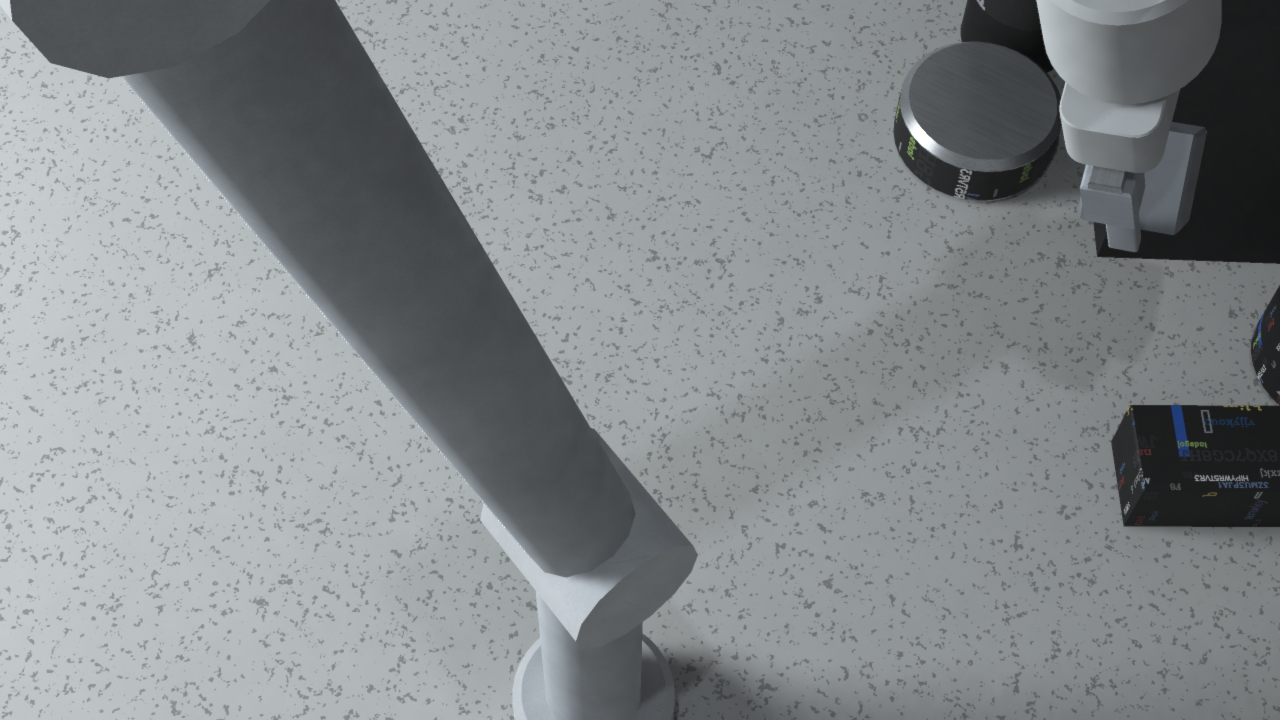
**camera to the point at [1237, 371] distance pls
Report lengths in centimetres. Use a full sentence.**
The camera sees the point at [1237, 371] at a depth of 91.1 centimeters.

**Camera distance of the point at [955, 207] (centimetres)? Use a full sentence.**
From the viewpoint of this photo, the point at [955, 207] is 95.9 centimeters away.

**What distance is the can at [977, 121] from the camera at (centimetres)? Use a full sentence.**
From where the picture was taken, the can at [977, 121] is about 94.4 centimeters away.

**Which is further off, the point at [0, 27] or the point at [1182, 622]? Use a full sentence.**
Between the point at [0, 27] and the point at [1182, 622], the one lying at greater depth is the point at [0, 27].

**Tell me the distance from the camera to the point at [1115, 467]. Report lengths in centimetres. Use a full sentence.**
From the lens, the point at [1115, 467] is about 88.1 centimeters away.

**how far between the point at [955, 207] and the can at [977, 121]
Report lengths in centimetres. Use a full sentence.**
In the real scene, the point at [955, 207] and the can at [977, 121] are separated by 4.7 centimeters, point to point.

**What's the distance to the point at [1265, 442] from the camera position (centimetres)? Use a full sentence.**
The range from the camera to the point at [1265, 442] is 84.7 centimeters.

